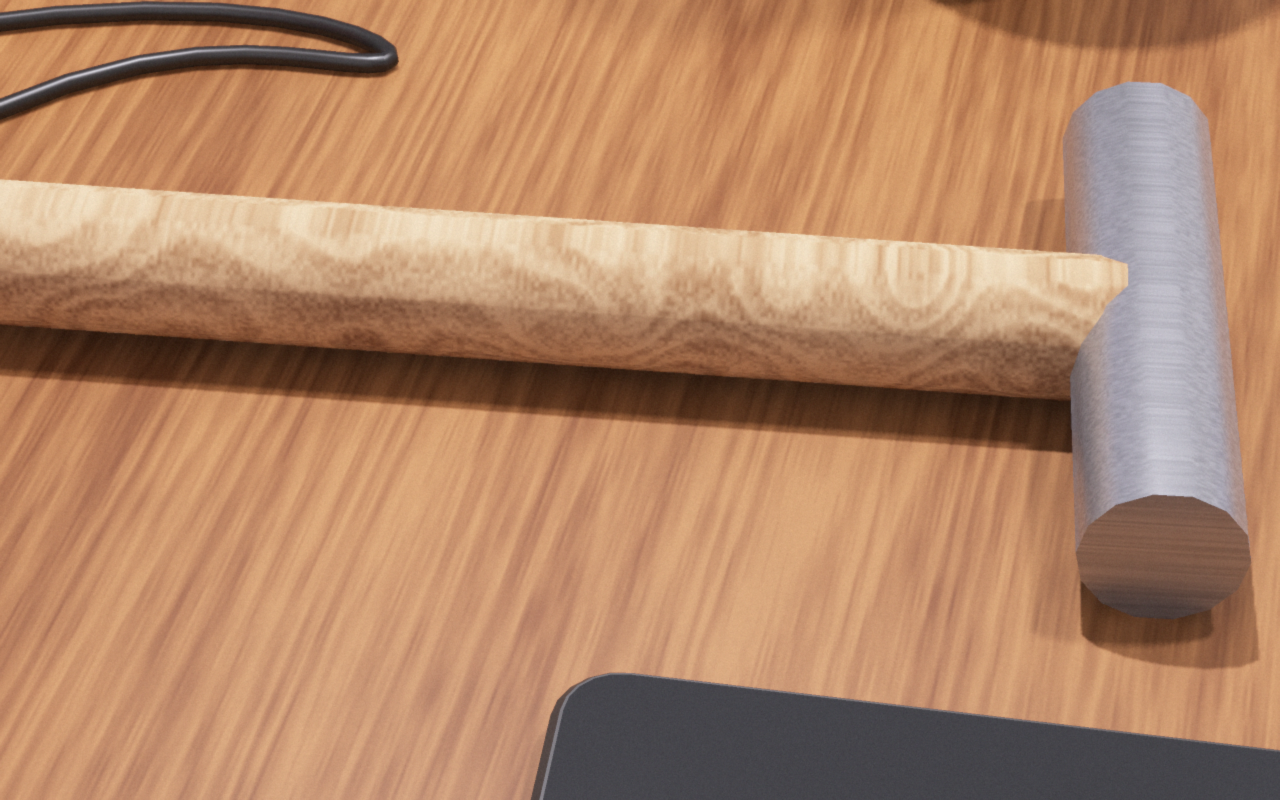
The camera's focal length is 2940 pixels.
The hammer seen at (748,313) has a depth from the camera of 19.2 in.
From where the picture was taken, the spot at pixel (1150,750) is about 17.0 in away.
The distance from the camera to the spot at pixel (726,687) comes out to 17.3 in.
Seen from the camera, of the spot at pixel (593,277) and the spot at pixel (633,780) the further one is the spot at pixel (593,277).
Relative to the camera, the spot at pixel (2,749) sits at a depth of 17.3 in.
